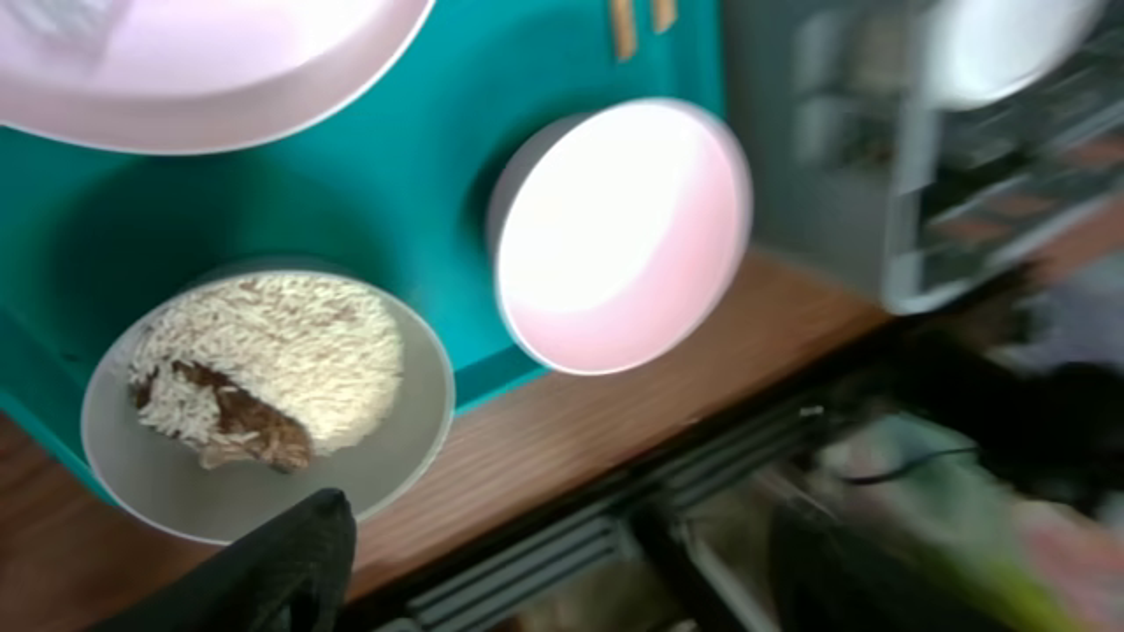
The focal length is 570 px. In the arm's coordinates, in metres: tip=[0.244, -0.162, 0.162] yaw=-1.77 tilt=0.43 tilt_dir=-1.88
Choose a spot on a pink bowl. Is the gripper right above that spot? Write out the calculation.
Pink bowl: at (622, 199)
Going straight down, the gripper lands at: (386, 214)
Offset right in the picture: about 0.100 m
Offset up in the picture: about 0.000 m
Picture right, in the arm's axes = (cos(yaw), sin(yaw)) = (cos(-1.77), sin(-1.77)) = (-0.198, -0.980)
Picture up, in the arm's axes = (-sin(yaw), cos(yaw)) = (0.980, -0.198)
Move = offset right * picture right + offset up * picture up = 0.100 * (-0.198, -0.980) + 0.000 * (0.980, -0.198) = (-0.020, -0.098) m
New position = tip + move = (0.244, -0.162) + (-0.020, -0.098) = (0.224, -0.260) m
Length of the move = sqrt((-0.020)^2 + (-0.098)^2) = 0.100 m
Lined up (within 0.02 m)? 0.100 >= 0.02, so no
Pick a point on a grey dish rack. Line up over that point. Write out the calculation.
Grey dish rack: at (915, 192)
Going straight down, the gripper lands at: (386, 214)
Offset right in the picture: about 0.186 m
Offset up in the picture: about 0.015 m
Picture right, in the arm's axes = (cos(yaw), sin(yaw)) = (cos(-1.77), sin(-1.77)) = (-0.198, -0.980)
Picture up, in the arm's axes = (-sin(yaw), cos(yaw)) = (0.980, -0.198)
Move = offset right * picture right + offset up * picture up = 0.186 * (-0.198, -0.980) + 0.015 * (0.980, -0.198) = (-0.022, -0.185) m
New position = tip + move = (0.244, -0.162) + (-0.022, -0.185) = (0.222, -0.347) m
Length of the move = sqrt((-0.022)^2 + (-0.185)^2) = 0.186 m
Already lined up (within 0.02 m)? 0.186 >= 0.02, so no
